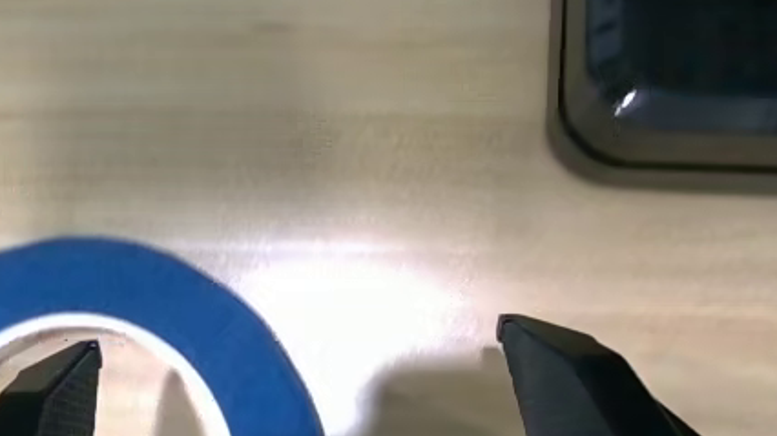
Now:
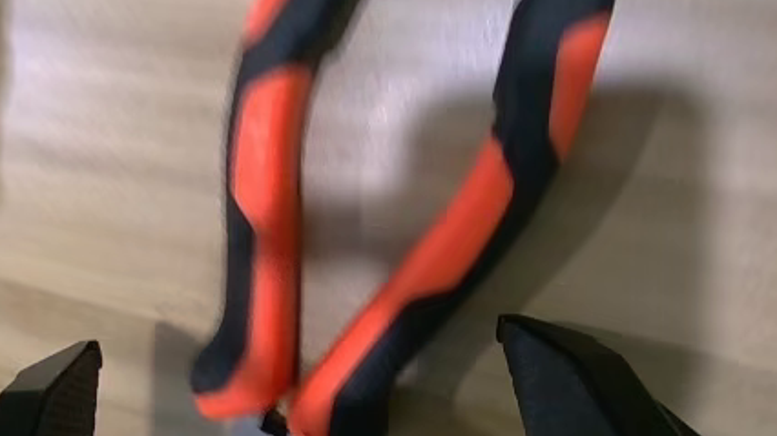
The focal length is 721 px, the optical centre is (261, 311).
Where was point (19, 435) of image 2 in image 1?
on the gripper
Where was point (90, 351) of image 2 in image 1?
on the gripper
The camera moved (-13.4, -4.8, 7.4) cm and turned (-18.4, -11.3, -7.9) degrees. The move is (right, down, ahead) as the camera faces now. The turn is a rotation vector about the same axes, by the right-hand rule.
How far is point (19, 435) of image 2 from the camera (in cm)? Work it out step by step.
In image 1: it moves with the camera, so can't triangulate
Estimated depth ≈ 9.5 cm
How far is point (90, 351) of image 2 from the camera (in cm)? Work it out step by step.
In image 1: it moves with the camera, so can't triangulate
Estimated depth ≈ 12.5 cm
